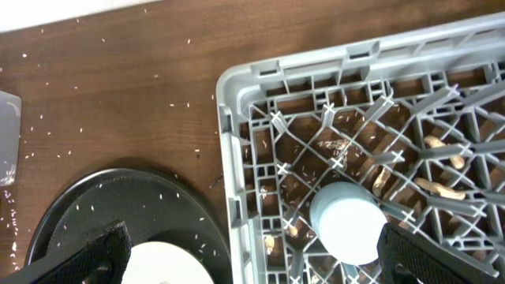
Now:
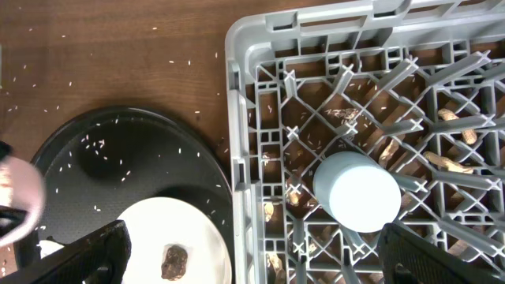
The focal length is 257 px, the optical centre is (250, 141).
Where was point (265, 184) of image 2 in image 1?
[264, 217]
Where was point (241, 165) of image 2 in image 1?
[237, 202]
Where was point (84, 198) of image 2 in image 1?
hidden
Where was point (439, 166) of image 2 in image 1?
[432, 192]
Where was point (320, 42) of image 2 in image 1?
[307, 80]
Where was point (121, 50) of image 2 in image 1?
[127, 97]
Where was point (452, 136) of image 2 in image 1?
[440, 161]
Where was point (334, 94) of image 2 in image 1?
[323, 128]
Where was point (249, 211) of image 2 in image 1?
[248, 245]
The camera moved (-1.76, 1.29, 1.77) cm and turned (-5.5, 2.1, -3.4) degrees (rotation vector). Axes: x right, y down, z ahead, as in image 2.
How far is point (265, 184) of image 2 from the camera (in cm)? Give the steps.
Same point in image 1: (264, 217)
Lens distortion: small
With the camera's turn undone = (264, 217) rotated by (5.5, -2.1, 3.4) degrees = (251, 191)
Parallax in x = 251 - 265 = -14 px
Pixels from centre = 251 - 250 = 1 px
Depth = (focal length * move right - pixels from centre * move ahead) / parallax = (257 * (-1.76) - 1 * 1.77) / (-14) = (-452.32 - 1.77) / (-14) = -454.09 / (-14) = 32.4 cm
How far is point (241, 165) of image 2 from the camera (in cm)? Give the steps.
Same point in image 1: (237, 202)
Lens distortion: small
With the camera's turn undone = (237, 202) rotated by (5.5, -2.1, 3.4) degrees = (225, 175)
Parallax in x = 225 - 241 = -16 px
Pixels from centre = 225 - 250 = -25 px
Depth = (focal length * move right - pixels from centre * move ahead) / parallax = (257 * (-1.76) - (-25) * 1.77) / (-16) = (-452.32 - (-44.25)) / (-16) = -408.07 / (-16) = 25.5 cm
